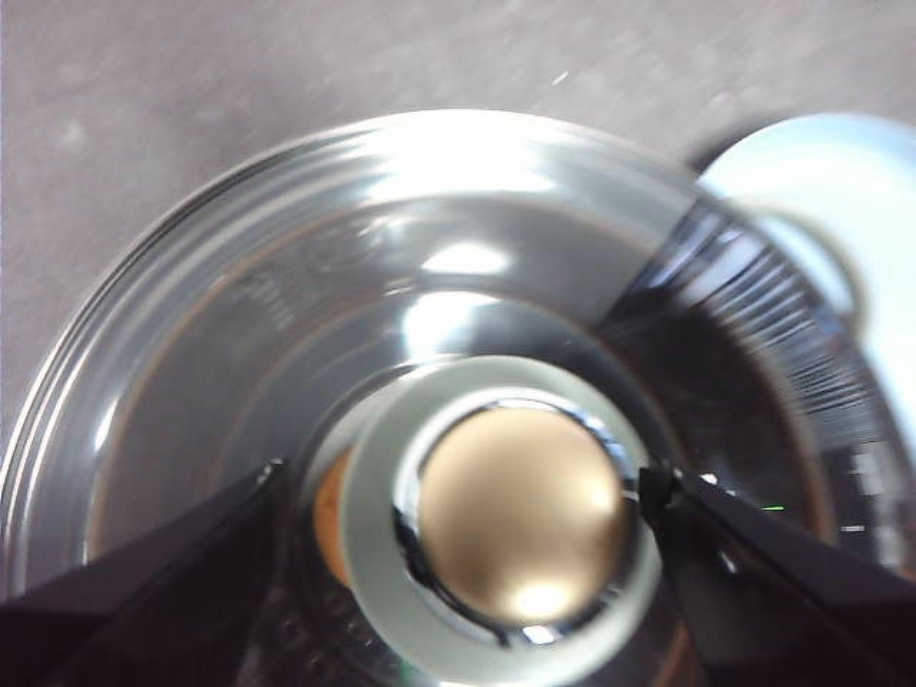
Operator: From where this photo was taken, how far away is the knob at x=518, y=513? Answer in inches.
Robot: 4.5 inches.
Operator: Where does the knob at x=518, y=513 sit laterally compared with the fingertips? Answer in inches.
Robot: 0.4 inches right.
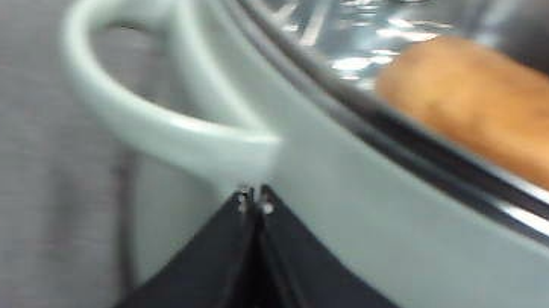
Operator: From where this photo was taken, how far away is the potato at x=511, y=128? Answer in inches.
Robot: 8.6 inches.
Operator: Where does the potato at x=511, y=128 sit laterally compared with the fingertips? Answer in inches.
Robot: 3.2 inches right.
